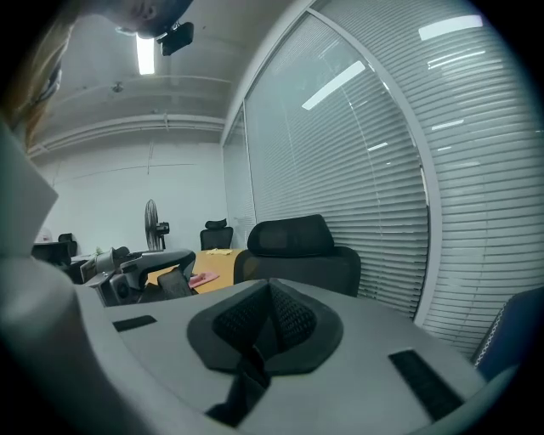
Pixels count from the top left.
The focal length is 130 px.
What's the range from the camera to the chair seen at (293, 246) (inches)? Reply in plain English.
I'd say 19 inches.
i need the depth for the spot at pixel (251, 163)
In inches, please. Reply in plain English.
Around 44 inches.
What's the distance from my viewpoint to the spot at pixel (336, 172) (inches)? Reply in plain English.
That's 19 inches.
For the spot at pixel (239, 155) and the spot at pixel (235, 253), whose distance to the camera is larger? Reply in plain English.
Farther: the spot at pixel (239, 155)
